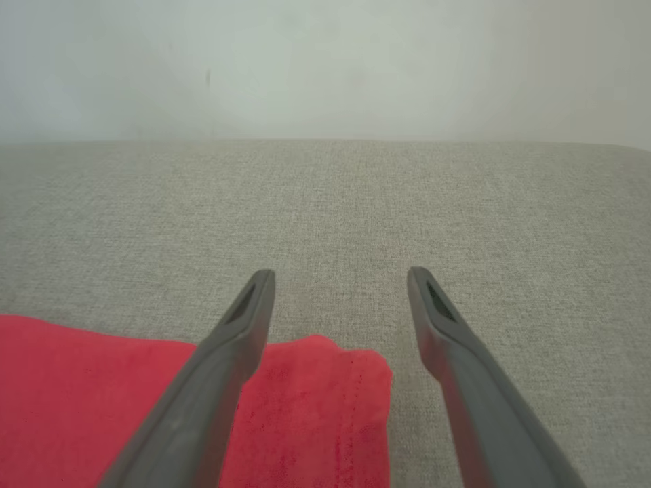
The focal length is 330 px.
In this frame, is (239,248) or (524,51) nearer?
(239,248)

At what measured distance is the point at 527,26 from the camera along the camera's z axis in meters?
0.338

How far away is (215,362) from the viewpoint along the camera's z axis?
7.4 centimetres

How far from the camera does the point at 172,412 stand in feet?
0.204

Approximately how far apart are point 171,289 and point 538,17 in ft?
1.389

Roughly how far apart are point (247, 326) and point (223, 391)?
19 mm

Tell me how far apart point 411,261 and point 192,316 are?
0.117 meters

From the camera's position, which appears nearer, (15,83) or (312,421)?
(312,421)

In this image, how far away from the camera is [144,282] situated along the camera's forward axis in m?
0.184

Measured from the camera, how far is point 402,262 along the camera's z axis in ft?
0.595

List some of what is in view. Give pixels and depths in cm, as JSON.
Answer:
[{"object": "red cloth", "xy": [319, 407], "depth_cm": 12.4}]

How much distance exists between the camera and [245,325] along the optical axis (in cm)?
8.5

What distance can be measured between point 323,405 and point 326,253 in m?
0.088

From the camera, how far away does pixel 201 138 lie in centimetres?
46.9

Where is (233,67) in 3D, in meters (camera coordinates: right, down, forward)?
(-0.105, -0.203, 0.403)

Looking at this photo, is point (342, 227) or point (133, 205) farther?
point (133, 205)

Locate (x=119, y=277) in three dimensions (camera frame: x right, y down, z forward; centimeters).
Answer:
(-11.2, 1.9, 18.8)

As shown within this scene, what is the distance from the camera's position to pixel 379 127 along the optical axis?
17.04 inches
